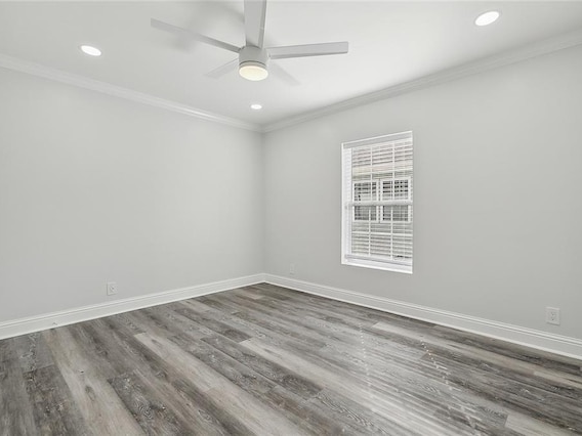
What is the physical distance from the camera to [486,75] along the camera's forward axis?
284 centimetres

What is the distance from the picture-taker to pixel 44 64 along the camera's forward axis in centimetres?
303

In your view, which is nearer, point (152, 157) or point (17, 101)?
point (17, 101)

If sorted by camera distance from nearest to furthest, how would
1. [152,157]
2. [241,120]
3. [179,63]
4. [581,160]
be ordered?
[581,160] < [179,63] < [152,157] < [241,120]

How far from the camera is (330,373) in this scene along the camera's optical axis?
2.22 metres

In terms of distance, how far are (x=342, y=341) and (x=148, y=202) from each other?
9.41 ft

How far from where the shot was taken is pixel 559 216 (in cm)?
247

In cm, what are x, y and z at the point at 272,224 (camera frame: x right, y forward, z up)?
(-31, 507, -11)

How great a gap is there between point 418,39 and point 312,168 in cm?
222

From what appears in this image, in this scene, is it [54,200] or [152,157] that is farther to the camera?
[152,157]

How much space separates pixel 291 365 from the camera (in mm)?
2333

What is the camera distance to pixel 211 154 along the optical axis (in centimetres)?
451

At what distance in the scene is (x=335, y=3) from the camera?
2.12 m

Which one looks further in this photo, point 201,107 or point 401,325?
point 201,107

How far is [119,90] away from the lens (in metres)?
3.57

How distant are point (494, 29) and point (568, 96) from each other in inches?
33.1

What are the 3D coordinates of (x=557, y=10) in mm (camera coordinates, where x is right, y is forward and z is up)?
(1939, 2144, 1505)

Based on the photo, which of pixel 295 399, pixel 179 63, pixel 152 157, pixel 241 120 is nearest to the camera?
pixel 295 399

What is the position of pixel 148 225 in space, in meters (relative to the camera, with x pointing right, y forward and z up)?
(-1.81, 3.88, -0.10)

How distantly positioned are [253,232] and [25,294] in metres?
2.89

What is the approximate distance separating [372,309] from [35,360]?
3.27 metres

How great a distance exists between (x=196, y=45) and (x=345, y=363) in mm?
2946

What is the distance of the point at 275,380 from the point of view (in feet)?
7.00
